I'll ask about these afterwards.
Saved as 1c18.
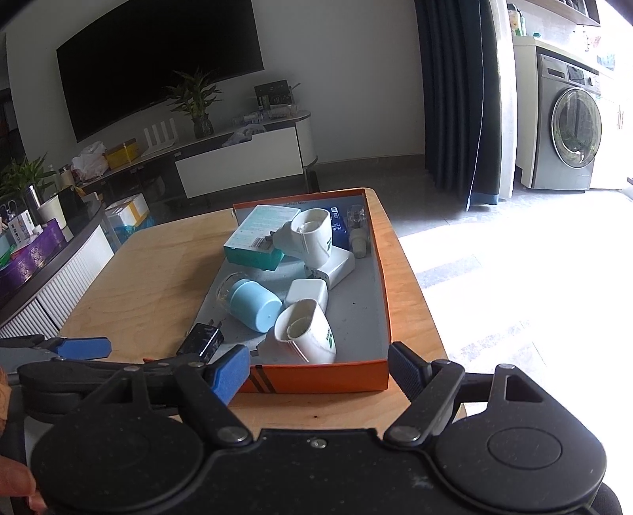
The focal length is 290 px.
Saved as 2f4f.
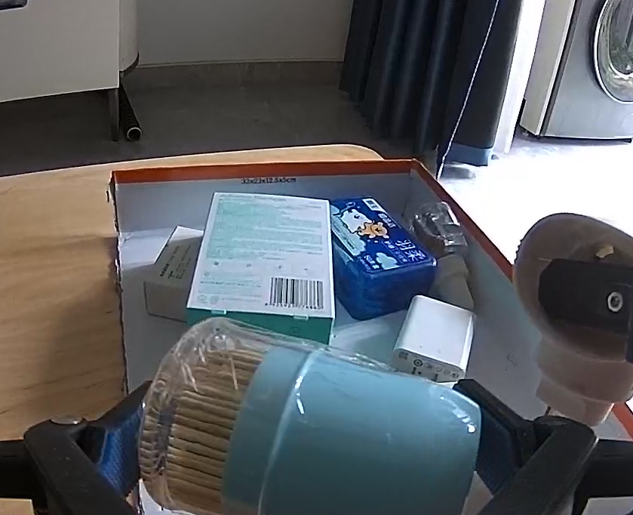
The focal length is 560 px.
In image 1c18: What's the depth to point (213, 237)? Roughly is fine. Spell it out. Fifty centimetres
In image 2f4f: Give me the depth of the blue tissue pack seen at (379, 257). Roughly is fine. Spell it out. Thirty-three centimetres
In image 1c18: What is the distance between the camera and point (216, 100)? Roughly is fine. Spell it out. One hundred thirty-seven centimetres
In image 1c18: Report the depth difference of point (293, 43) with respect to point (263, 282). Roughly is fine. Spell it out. Eighty-three centimetres
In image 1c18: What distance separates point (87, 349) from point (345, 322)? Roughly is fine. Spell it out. Twenty-five centimetres
